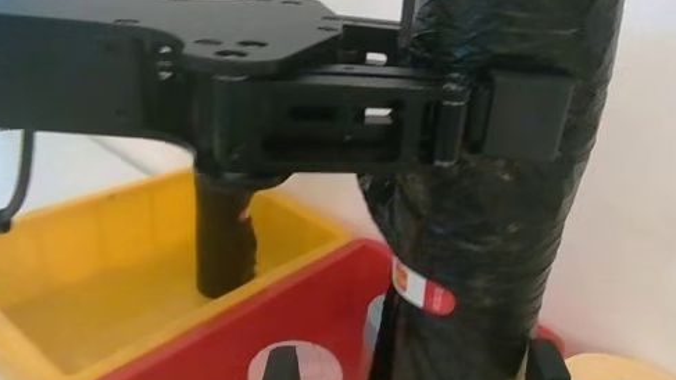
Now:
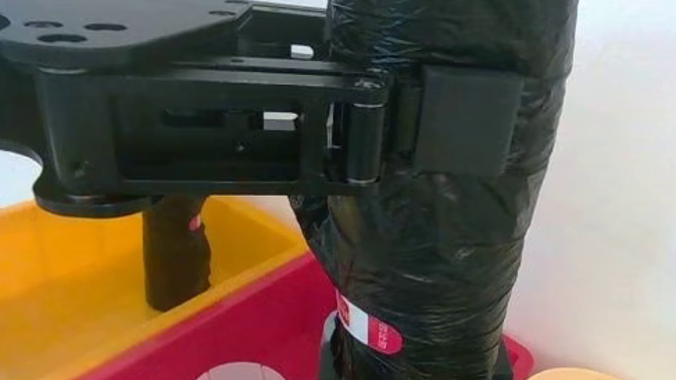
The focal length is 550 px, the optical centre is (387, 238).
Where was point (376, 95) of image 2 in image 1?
[461, 94]
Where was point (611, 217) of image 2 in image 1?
[640, 209]
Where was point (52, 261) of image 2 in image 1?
[111, 250]
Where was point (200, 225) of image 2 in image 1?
[248, 218]
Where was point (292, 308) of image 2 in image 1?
[334, 296]
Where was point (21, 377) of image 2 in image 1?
[89, 355]
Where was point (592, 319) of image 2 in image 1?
[620, 307]
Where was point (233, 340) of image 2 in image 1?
[282, 323]
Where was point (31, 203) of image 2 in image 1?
[94, 195]
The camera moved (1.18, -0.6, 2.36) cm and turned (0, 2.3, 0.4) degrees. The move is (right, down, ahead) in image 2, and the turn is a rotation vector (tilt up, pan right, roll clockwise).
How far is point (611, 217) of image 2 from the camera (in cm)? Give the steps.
Same point in image 1: (640, 209)
Lens distortion: small
Corrected for the turn = (640, 209) rotated by (0, -2.3, -0.4) degrees = (614, 208)
Disparity in y = 208 - 217 = -9 px, too small to triangulate
Depth ≈ 31.4 cm
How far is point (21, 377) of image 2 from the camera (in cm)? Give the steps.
Same point in image 1: (89, 355)
Lens distortion: small
Corrected for the turn = (89, 355) rotated by (0, -2.3, -0.4) degrees = (61, 360)
Disparity in x = 61 - 21 = 40 px
Pixels from centre = 61 - 387 = -326 px
Depth = (focal length * move right - pixels from centre * move ahead) / disparity = (550 * 1.18 - (-326) * 2.36) / 40 = (649 - (-769.36)) / 40 = 1418.36 / 40 = 35.5 cm
